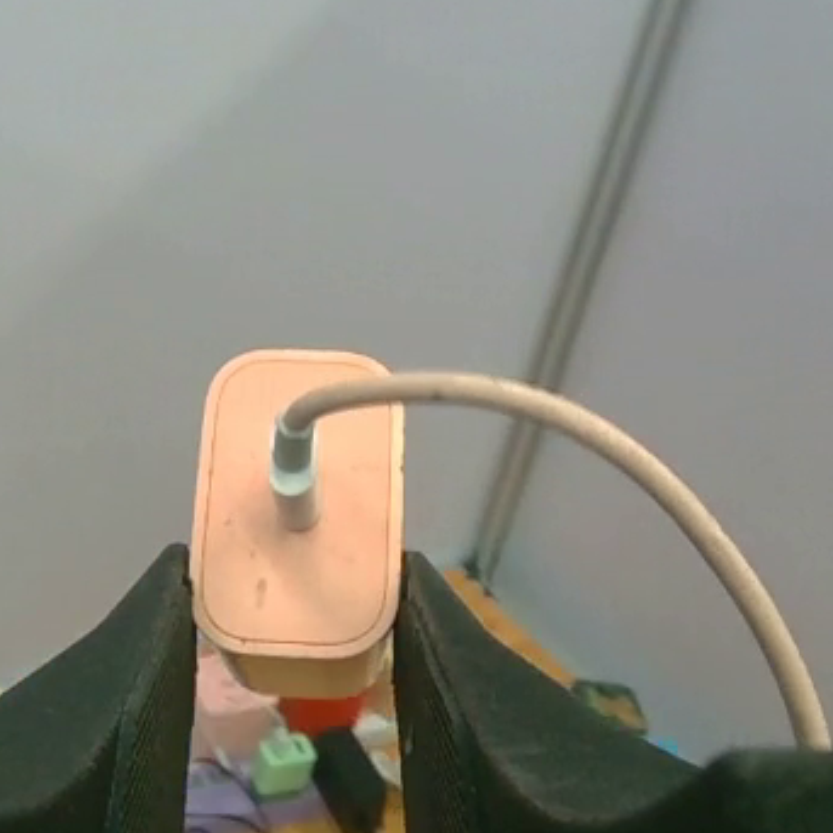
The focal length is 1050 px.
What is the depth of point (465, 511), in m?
1.138
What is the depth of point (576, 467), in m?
1.058
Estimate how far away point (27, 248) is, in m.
0.691
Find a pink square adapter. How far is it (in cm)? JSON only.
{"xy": [292, 586], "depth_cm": 12.9}
